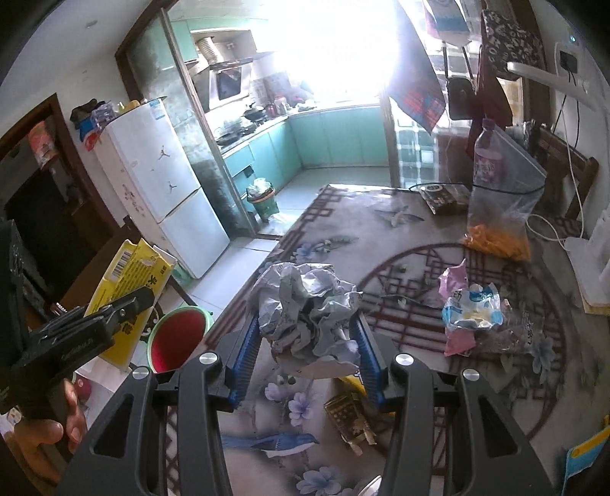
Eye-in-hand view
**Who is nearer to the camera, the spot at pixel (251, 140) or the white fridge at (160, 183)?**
white fridge at (160, 183)

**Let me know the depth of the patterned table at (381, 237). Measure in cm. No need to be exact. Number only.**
51

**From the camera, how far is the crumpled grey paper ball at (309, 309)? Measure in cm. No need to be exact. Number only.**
10

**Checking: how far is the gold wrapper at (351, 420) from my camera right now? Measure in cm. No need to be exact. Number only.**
25

